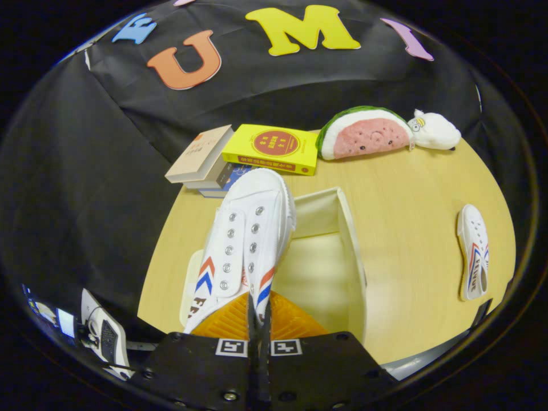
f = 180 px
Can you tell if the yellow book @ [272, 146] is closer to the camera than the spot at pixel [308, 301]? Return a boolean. false
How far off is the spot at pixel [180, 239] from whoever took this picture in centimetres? 48.4 cm
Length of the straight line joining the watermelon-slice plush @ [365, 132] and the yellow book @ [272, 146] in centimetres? 26.4 cm
